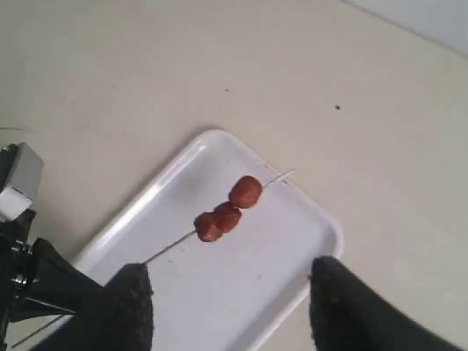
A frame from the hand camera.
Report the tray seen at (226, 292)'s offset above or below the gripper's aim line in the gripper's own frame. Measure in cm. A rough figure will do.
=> down: 18
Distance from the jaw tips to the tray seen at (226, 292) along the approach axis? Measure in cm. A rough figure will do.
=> 25
